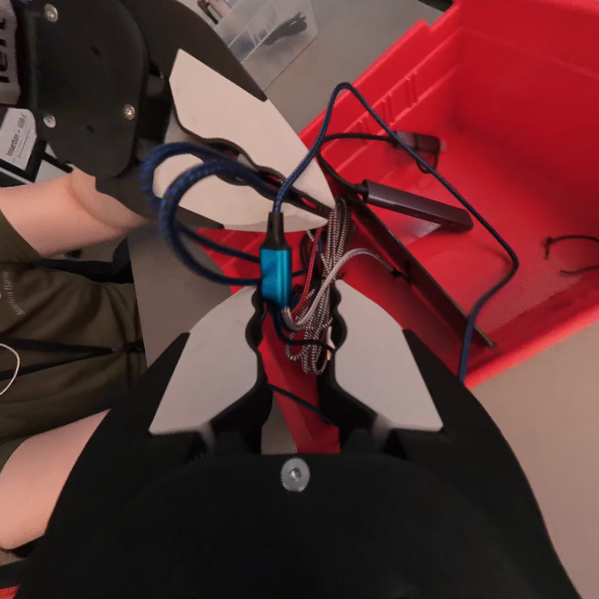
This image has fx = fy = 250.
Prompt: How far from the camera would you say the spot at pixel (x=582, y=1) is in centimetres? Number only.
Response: 13.3

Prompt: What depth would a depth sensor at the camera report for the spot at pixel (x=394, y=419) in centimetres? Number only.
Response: 6.4

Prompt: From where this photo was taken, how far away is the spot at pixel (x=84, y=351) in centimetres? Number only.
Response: 38.0

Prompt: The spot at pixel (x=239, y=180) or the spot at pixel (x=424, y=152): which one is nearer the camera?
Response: spot at pixel (x=239, y=180)

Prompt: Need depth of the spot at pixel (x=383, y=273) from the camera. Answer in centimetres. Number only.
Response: 24.8

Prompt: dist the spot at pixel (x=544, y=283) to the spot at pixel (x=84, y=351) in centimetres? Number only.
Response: 55.2

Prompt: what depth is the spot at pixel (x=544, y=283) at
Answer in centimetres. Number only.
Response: 19.0

